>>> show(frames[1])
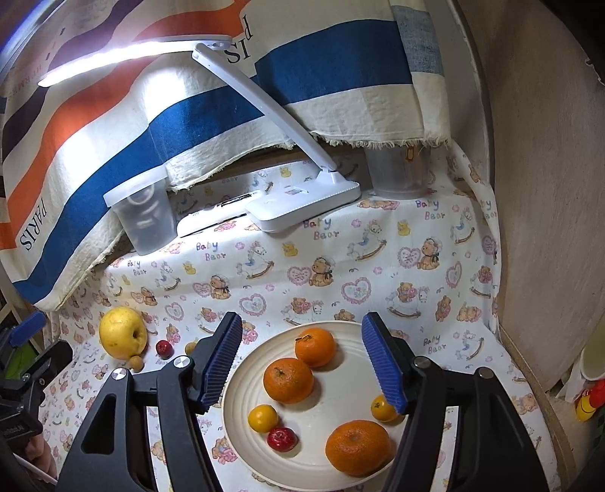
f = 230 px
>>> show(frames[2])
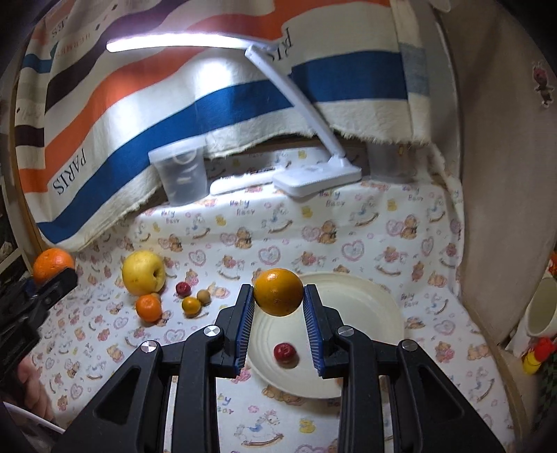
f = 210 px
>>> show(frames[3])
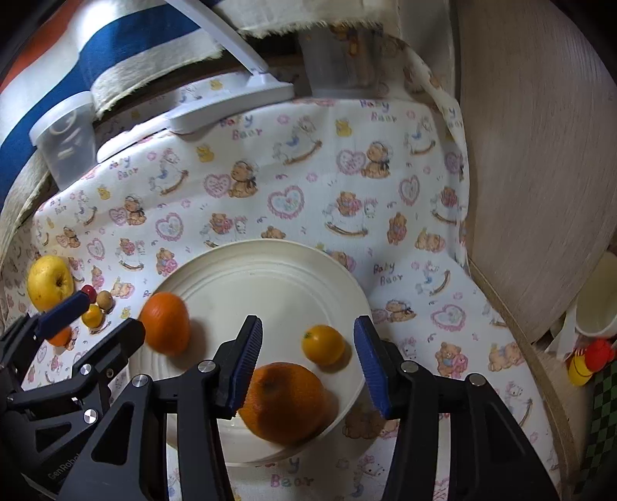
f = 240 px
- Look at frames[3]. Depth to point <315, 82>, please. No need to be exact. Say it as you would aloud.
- Twenty centimetres
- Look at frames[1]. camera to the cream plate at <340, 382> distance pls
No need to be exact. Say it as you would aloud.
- Twenty-one centimetres
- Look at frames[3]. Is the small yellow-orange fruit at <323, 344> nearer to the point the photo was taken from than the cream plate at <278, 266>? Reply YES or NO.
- YES
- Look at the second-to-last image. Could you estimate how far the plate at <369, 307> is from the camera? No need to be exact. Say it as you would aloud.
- Twenty-six centimetres
